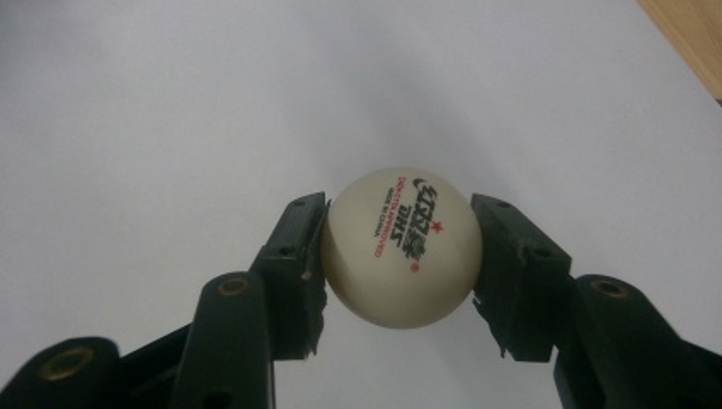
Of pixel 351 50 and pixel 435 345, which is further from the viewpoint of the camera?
pixel 351 50

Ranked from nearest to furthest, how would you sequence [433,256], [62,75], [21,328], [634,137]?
[433,256], [21,328], [62,75], [634,137]

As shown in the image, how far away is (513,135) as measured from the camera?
0.255 meters

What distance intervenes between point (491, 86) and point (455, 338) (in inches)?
6.78

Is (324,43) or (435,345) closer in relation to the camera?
(435,345)

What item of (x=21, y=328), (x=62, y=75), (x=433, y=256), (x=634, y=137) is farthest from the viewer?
(x=634, y=137)

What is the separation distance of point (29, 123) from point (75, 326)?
12.9 cm

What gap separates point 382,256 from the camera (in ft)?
0.236

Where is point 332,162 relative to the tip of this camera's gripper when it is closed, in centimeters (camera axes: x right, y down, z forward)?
(-2.7, -3.3, 12.9)

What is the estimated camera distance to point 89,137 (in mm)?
231

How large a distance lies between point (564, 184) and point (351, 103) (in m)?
0.155

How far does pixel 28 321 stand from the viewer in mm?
212

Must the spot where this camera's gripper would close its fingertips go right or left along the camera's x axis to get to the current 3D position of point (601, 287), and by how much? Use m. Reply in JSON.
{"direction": "right", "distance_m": 0.036}

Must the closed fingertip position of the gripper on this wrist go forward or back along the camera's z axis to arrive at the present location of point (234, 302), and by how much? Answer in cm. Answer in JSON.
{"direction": "back", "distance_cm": 4.8}

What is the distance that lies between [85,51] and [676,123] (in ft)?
1.351

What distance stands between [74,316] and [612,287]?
26.3 cm

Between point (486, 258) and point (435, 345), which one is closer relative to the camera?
point (486, 258)

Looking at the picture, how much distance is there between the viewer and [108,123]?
0.233m

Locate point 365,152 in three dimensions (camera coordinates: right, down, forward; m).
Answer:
(0.003, -0.034, 0.244)

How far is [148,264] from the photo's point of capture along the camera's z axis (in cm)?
22.2

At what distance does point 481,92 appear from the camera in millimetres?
258

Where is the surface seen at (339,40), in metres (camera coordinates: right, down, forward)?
(-0.014, -0.113, 0.255)

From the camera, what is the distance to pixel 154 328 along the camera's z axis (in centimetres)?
21.7

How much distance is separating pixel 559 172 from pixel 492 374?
0.460 feet

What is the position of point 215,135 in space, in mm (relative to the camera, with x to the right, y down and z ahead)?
(-93, -44, 238)

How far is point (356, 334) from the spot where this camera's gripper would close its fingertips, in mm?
135

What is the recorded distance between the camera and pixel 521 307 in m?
0.073
